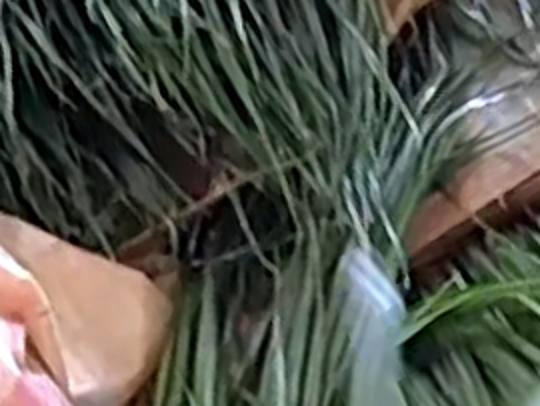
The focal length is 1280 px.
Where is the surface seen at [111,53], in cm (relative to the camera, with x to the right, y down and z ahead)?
(-9.8, -9.2, 79.0)

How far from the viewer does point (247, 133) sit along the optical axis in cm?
74.6

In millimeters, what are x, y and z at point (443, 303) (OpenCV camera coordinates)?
(89, 51, 657)

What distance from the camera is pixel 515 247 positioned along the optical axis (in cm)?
72.6

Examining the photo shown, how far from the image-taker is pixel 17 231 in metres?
0.760

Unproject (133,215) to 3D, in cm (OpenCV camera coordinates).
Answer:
(-8.2, 0.7, 78.1)

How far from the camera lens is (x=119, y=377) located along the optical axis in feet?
2.346

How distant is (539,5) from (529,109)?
8.9 centimetres

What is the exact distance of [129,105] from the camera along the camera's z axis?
782 millimetres

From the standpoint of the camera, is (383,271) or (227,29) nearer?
(383,271)

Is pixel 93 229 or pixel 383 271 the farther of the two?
pixel 93 229

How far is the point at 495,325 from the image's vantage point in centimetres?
66.6

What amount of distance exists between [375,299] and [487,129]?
17.3 centimetres

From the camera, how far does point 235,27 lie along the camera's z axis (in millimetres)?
767

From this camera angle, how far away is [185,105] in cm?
76.7

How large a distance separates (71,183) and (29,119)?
48 millimetres

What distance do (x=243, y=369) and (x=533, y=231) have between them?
0.611 ft

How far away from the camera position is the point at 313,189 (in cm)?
73.7

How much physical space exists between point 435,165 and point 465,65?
0.086 meters

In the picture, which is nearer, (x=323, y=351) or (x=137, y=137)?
(x=323, y=351)

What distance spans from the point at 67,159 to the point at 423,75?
23.2 cm
